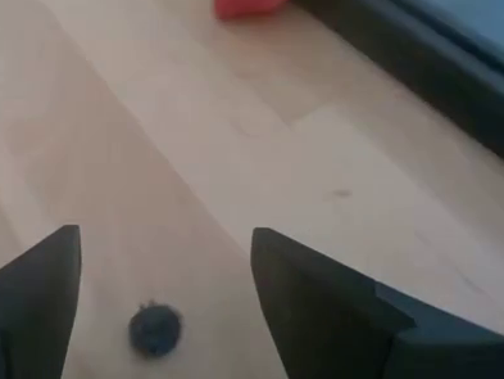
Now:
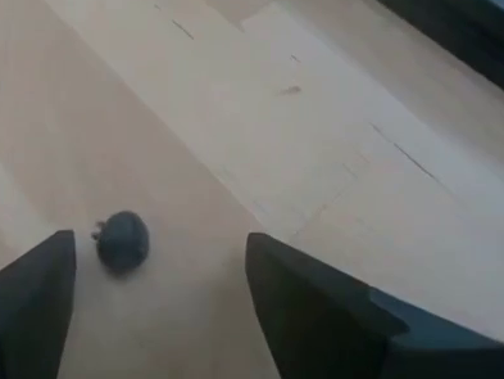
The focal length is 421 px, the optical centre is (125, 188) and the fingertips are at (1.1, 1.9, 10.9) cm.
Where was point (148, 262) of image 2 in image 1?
[177, 350]
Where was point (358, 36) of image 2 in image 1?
[409, 141]
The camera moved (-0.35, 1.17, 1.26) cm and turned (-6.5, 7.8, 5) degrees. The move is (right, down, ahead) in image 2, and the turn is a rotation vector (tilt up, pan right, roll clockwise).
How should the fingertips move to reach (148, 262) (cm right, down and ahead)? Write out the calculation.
Same point in image 1: (177, 350)
Lens distortion: small
Corrected for the turn = (177, 350) rotated by (6.5, -7.8, -5) degrees = (130, 294)
Disparity in y = 294 − 262 = 32 px
Pixels from centre = 294 − 188 = 106 px
Depth = (focal length × move down − pixels from centre × move ahead) ÷ disparity = (421 × 1.17 − 106 × 1.26) ÷ 32 = (492.57 − 133.56) ÷ 32 = 359.01 ÷ 32 = 11.2 cm
Right of the camera = (x − centre x) × depth ÷ focal length = (148 − 125) × 11.2 ÷ 421 = 0.6 cm
Down from the camera = (y − centre y) × depth ÷ focal length = (262 − 188) × 11.2 ÷ 421 = 2.0 cm
Offset = (right, down, depth) − fingertips = (0.6, 2.0, 11.2) − (1.1, 1.9, 10.9) = (-0.5, 0.1, 0.3) cm
Between the fingers? yes
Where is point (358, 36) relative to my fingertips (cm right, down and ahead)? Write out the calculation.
Same point in image 1: (409, 141)
Lens distortion: small
Corrected for the turn = (409, 141) rotated by (6.5, -7.8, -5) degrees = (330, 76)
Disparity in y = 76 − 36 = 40 px
Pixels from centre = 76 − 188 = -112 px
Depth = (focal length × move down − pixels from centre × move ahead) ÷ disparity = (421 × 1.17 − (-112) × 1.26) ÷ 40 = (492.57 − (-141.12)) ÷ 40 = 633.69 ÷ 40 = 15.8 cm
Right of the camera = (x − centre x) × depth ÷ focal length = (358 − 125) × 15.8 ÷ 421 = 8.7 cm
Down from the camera = (y − centre y) × depth ÷ focal length = (36 − 188) × 15.8 ÷ 421 = -5.7 cm
Offset = (right, down, depth) − fingertips = (8.7, -5.7, 15.8) − (1.1, 1.9, 10.9) = (7.6, -7.6, 4.9) cm
Between the fingers? no
